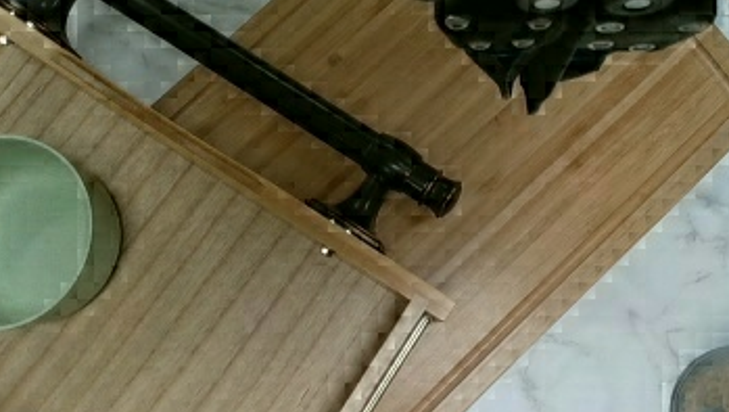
- Which of the green bowl at (11,233) and the spot at pixel (351,216) is at the greater distance from the camera? Reply in plain English.
- Of the green bowl at (11,233) and the spot at pixel (351,216), the more distant from the viewpoint is the green bowl at (11,233).
- Which of the black bar handle at (257,80) and the spot at pixel (241,149) is at the greater distance from the camera? Reply in plain English.
- Of the black bar handle at (257,80) and the spot at pixel (241,149), the more distant from the viewpoint is the spot at pixel (241,149).
- How long would a straight line from the black bar handle at (257,80) to the spot at pixel (684,47) be? Reply in plain English.
- distance from the black bar handle at (257,80) to the spot at pixel (684,47) is roughly 0.29 m
- Quick sanity check: the spot at pixel (122,306) more than 0.9 m out from the camera? Write 1 for yes and 0 for no.
- 0
- How far is it from the spot at pixel (122,306) over to the green bowl at (11,233)? Reply in plain English.
- The segment joining the spot at pixel (122,306) and the green bowl at (11,233) has a length of 0.08 m.
- Determine whether the spot at pixel (418,7) is positioned at a distance of less than 0.7 m from the camera. Write 1 for yes and 0 for no.
- 1
- Estimate depth: the spot at pixel (684,47). Reply in plain English.
- The spot at pixel (684,47) lies at roughly 0.44 m from the camera.
